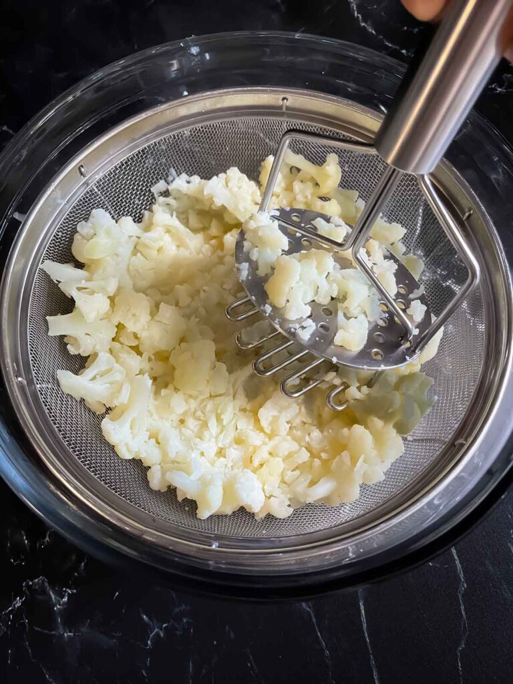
Can you estimate how wide the strainer mesh screen actually is? Around 20.2 centimetres
teleop here, will the mashed cauliflower at 200,361 fit between the pads at 9.7 centimetres open? Nope
distance from camera to the strainer mesh screen? Around 40.7 centimetres
How long is the masher head, measured along its longest visible side? Around 9.1 centimetres
